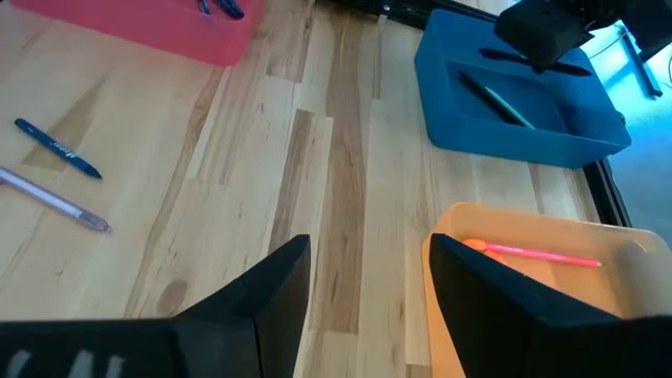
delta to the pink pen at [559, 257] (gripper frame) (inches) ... 9 right / 6 down / 9 forward
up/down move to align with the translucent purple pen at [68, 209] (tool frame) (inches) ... 2 down
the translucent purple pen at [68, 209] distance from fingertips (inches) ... 11
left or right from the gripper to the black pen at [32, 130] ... left
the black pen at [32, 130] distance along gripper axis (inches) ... 8
